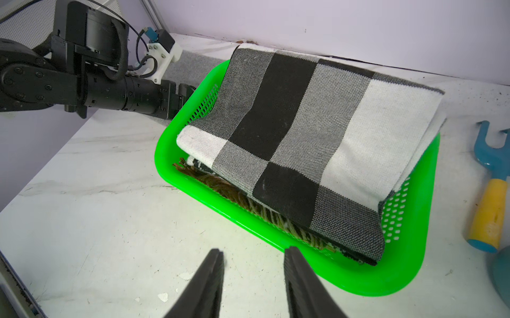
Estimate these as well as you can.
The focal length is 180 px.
(1) Give me the range from the camera to the green basket.
(A) 0.18 metres (B) 0.27 metres
Solution: A
(2) I want to know how far the fabric at [312, 131] is from the camera.
(A) 0.54 metres (B) 0.27 metres
Solution: B
(3) Can you estimate how wide the fabric at [312, 131] actually is?
(A) 0.14 metres (B) 0.30 metres
Solution: B
